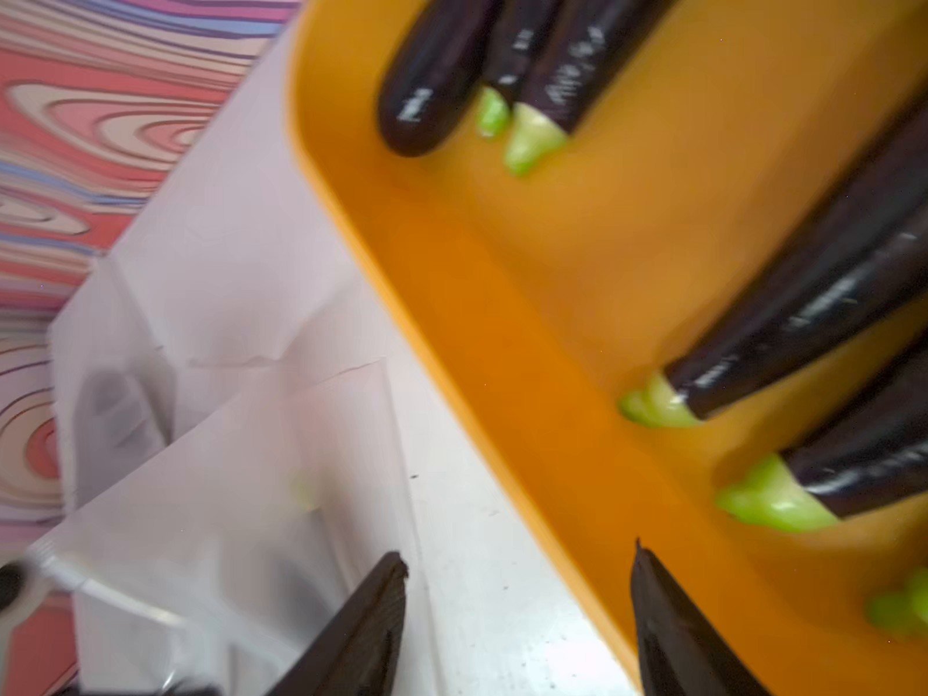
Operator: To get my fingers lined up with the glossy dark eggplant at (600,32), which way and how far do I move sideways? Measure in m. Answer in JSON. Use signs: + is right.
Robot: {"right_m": 0.03}
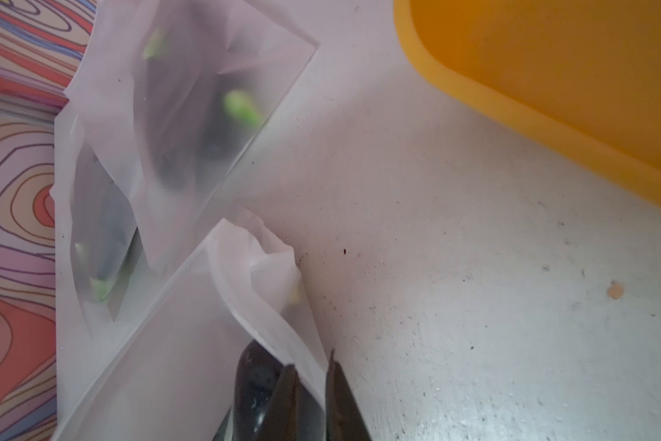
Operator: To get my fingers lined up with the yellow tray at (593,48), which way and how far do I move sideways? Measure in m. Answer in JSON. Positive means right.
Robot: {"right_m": 0.14}
